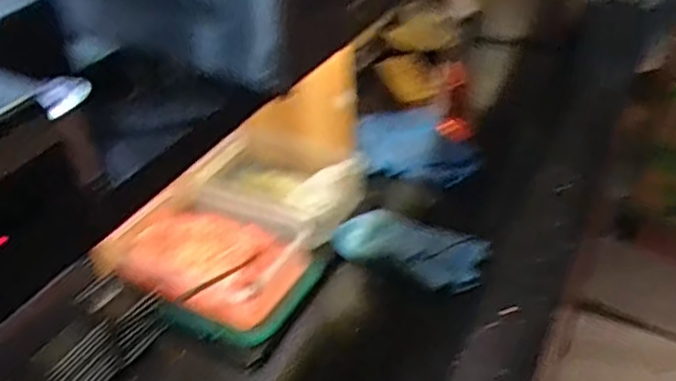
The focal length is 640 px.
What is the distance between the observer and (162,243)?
878mm

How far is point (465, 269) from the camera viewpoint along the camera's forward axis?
87.4 centimetres

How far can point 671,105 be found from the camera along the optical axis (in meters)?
1.931

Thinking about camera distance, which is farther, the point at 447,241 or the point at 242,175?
the point at 242,175

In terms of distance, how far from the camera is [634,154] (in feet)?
6.682

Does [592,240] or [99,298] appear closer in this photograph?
[99,298]

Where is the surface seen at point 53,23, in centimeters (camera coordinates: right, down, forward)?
(-27.7, -16.2, 61.8)

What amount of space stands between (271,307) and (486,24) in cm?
98.1

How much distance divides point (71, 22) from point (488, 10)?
1115 mm

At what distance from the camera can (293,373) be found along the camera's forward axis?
31.19 inches

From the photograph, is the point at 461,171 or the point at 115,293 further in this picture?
the point at 461,171

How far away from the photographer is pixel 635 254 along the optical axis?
1.991 meters

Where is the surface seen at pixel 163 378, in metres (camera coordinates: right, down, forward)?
(-0.218, 0.234, 0.793)

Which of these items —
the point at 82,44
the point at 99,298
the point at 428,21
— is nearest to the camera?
the point at 82,44

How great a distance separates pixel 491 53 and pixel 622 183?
82.9 cm

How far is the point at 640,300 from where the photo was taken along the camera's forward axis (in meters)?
1.912

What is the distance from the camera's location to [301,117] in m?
1.030

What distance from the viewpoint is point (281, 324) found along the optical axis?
0.842m

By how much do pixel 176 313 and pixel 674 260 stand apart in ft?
5.840

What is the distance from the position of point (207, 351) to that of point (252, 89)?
0.349 m

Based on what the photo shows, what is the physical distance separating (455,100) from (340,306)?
483 mm

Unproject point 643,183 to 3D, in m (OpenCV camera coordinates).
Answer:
(0.984, -0.023, 2.047)

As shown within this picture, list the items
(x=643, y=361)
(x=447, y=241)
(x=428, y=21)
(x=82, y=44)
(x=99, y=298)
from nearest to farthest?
(x=82, y=44)
(x=99, y=298)
(x=447, y=241)
(x=428, y=21)
(x=643, y=361)
